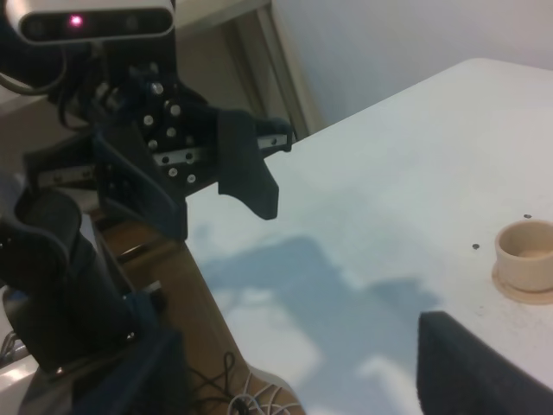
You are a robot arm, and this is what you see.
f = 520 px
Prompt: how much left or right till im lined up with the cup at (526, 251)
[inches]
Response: It's 8.8 in to the right.

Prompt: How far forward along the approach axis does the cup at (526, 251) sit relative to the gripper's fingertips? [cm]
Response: 30.8 cm or so.

